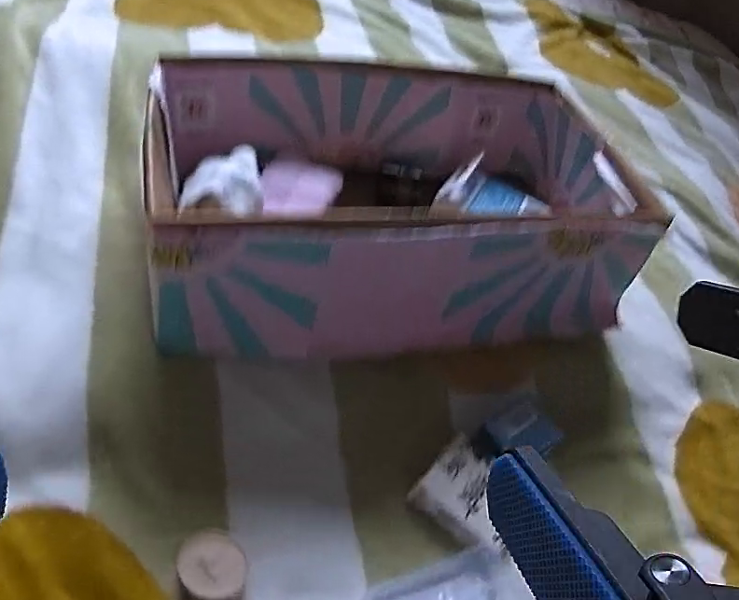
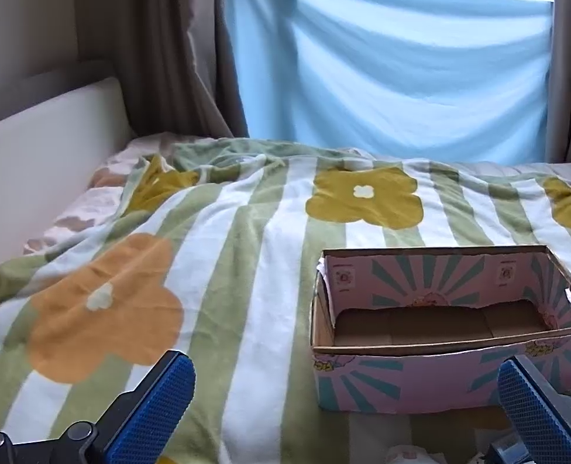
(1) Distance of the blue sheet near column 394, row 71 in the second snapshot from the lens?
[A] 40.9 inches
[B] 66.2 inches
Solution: [A] 40.9 inches
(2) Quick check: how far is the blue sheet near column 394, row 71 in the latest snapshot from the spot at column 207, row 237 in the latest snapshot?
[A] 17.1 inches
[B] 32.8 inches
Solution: [B] 32.8 inches
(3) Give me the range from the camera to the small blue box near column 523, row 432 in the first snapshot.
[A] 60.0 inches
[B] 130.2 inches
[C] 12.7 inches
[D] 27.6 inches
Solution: [C] 12.7 inches
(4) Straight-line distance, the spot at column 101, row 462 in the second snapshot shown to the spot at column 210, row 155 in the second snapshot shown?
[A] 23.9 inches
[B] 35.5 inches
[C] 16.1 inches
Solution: [B] 35.5 inches
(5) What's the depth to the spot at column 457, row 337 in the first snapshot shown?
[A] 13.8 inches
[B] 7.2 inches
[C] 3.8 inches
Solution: [A] 13.8 inches
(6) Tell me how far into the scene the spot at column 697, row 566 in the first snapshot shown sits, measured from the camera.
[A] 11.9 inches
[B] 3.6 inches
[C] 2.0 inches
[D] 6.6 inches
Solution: [A] 11.9 inches
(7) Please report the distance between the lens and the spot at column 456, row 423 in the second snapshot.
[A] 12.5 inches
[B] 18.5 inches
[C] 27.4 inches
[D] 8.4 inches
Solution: [A] 12.5 inches
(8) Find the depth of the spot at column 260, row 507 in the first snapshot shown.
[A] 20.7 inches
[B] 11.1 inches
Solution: [B] 11.1 inches
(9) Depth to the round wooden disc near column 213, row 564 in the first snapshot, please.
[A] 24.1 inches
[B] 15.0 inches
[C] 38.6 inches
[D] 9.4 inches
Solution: [D] 9.4 inches
